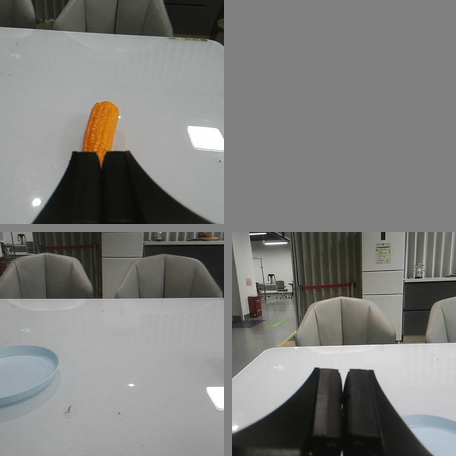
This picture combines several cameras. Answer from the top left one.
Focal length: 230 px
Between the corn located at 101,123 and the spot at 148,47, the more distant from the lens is the spot at 148,47.
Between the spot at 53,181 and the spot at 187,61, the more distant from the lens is the spot at 187,61.
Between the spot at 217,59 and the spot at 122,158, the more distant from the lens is the spot at 217,59.
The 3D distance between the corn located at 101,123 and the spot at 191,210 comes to 15.4 cm.
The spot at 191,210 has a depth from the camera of 27.9 cm.
